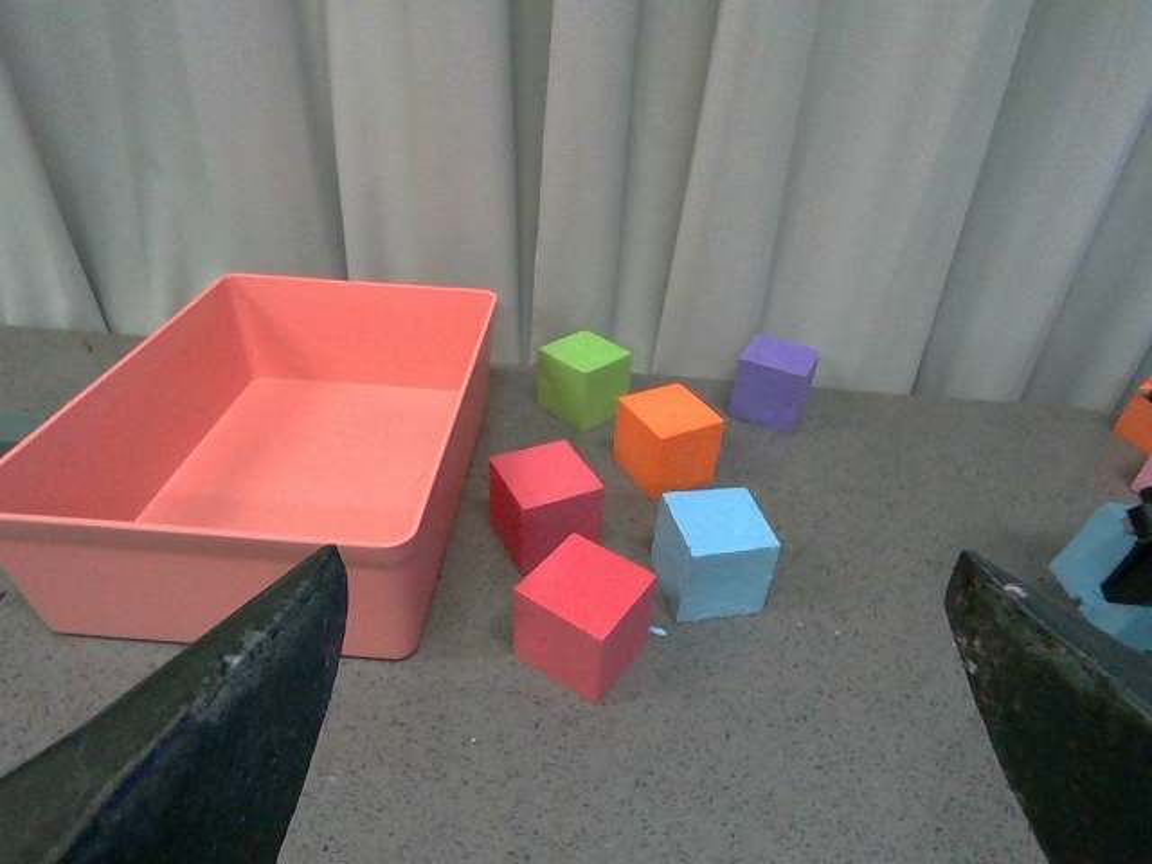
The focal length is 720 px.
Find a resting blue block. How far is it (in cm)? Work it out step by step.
Pixel: (719, 553)
Edges: (716, 488), (716, 618)
Apparent size = 618 - 488 = 130 px
Physical size ≈ 8.3 cm
Distance = focal length × physical size / apparent size = 720 × 8.3 / 130 = 46.0 cm
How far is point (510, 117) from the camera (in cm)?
61.6
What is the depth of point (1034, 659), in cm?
8.2
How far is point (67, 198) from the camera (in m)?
0.69
